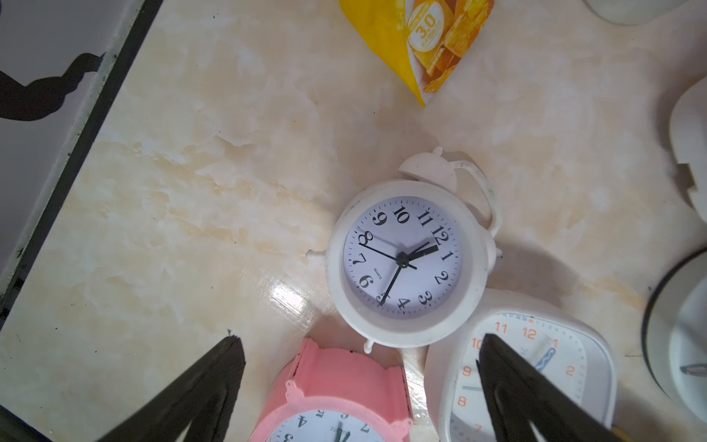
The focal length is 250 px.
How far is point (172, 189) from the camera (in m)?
0.172
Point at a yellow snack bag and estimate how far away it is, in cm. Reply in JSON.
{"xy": [421, 34], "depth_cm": 13.0}
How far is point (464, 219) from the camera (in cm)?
12.8
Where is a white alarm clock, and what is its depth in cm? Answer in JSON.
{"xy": [411, 252], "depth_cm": 13.9}
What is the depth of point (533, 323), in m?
0.152
